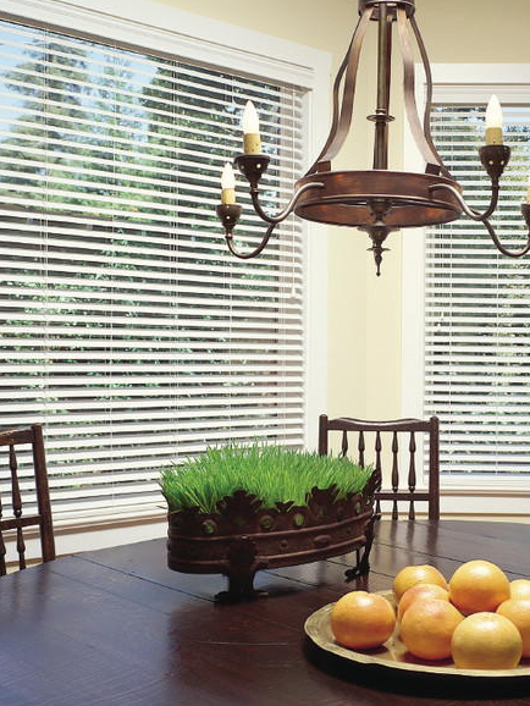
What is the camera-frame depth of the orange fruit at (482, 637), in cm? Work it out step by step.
Opposite edges: (451, 643), (522, 643)
Actual size across the view ≈ 10.2 cm
Size in the image = 522 - 451 = 71 px
Focal length ≈ 890 px
Distance from the camera = focal length × actual size / size in the image = 890 × 10.2 / 71 = 127.9 cm
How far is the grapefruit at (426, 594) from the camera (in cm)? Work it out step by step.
Opposite edges: (397, 613), (448, 592)
Actual size across the view ≈ 9.0 cm
Size in the image = √((448 - 397)² + (613 - 592)²) = 55 px
Distance from the camera = focal length × actual size / size in the image = 890 × 9.0 / 55 = 145.6 cm
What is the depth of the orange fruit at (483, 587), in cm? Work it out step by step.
Opposite edges: (448, 587), (509, 587)
Actual size across the view ≈ 10.0 cm
Size in the image = 509 - 448 = 61 px
Distance from the camera = focal length × actual size / size in the image = 890 × 10.0 / 61 = 145.9 cm
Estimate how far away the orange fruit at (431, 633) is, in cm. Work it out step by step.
Opposite edges: (400, 620), (462, 620)
Actual size across the view ≈ 9.2 cm
Size in the image = 462 - 400 = 62 px
Distance from the camera = focal length × actual size / size in the image = 890 × 9.2 / 62 = 132.1 cm
